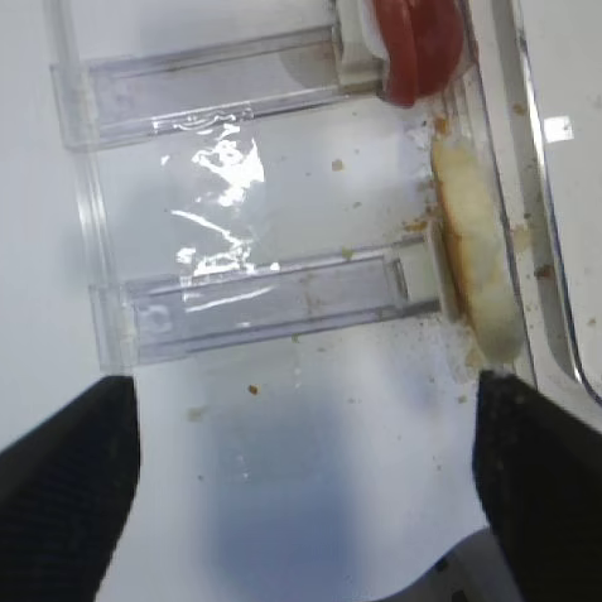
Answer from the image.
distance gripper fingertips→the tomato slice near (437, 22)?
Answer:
17cm
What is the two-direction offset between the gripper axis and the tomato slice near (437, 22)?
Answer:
right: 5cm, up: 7cm
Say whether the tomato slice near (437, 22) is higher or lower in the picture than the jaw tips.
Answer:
higher
